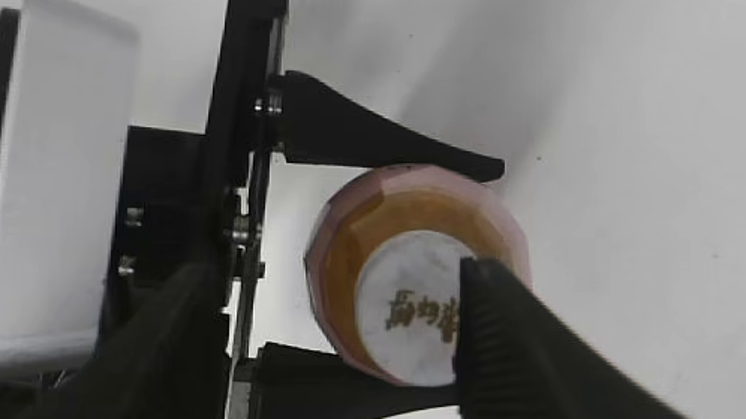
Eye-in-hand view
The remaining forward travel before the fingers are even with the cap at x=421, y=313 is 0.017 m.
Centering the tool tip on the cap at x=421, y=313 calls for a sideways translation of 0.016 m to the right.
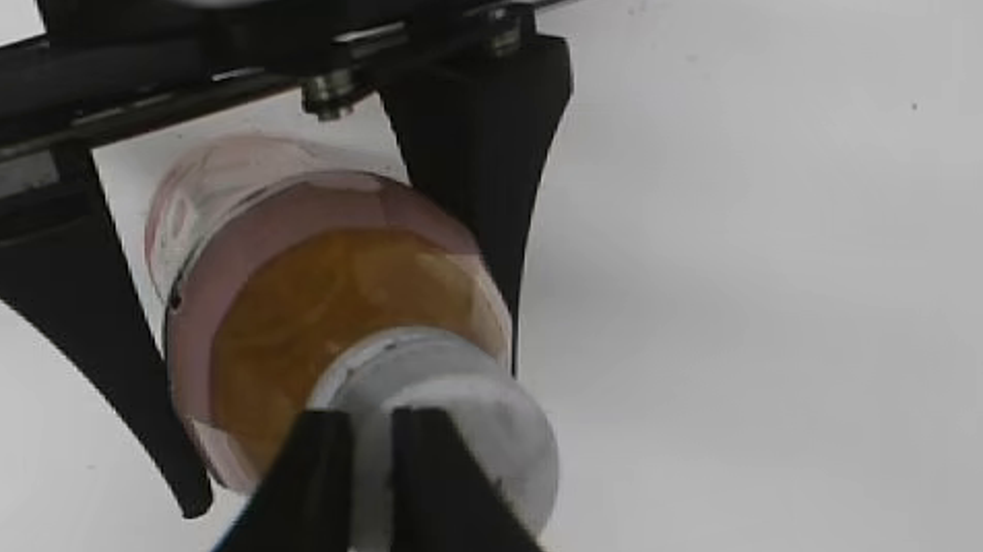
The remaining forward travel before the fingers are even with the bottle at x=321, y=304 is 0.031 m.
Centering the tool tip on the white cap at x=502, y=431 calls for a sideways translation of 0.015 m to the right.
